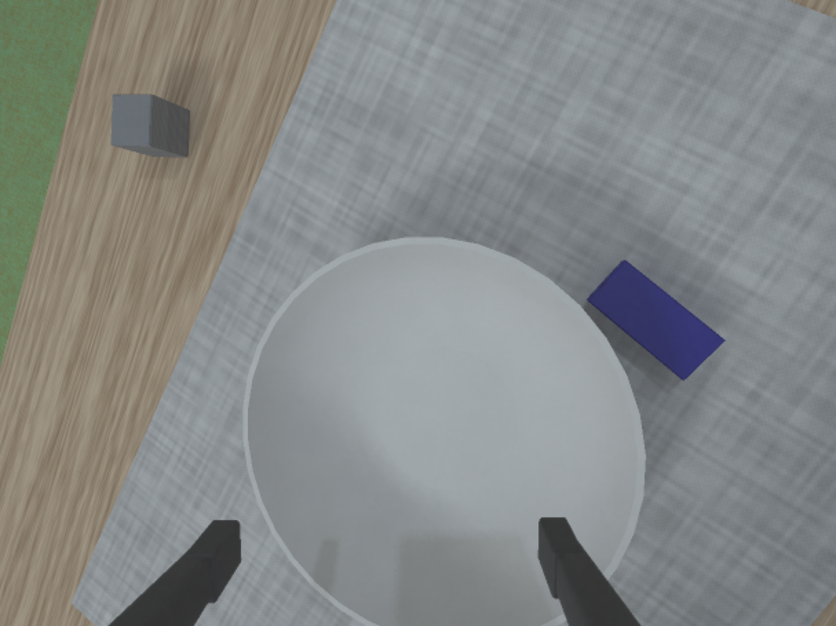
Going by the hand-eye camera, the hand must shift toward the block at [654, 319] up.
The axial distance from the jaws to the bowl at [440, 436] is 5.1 inches.
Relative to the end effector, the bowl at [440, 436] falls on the right.
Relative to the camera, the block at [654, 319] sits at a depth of 8.1 inches.
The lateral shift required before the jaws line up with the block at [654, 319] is 4.2 inches right.
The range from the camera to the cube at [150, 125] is 10.4 inches.
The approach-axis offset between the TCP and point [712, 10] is 4.0 inches.
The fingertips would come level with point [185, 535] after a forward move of 7.1 inches.
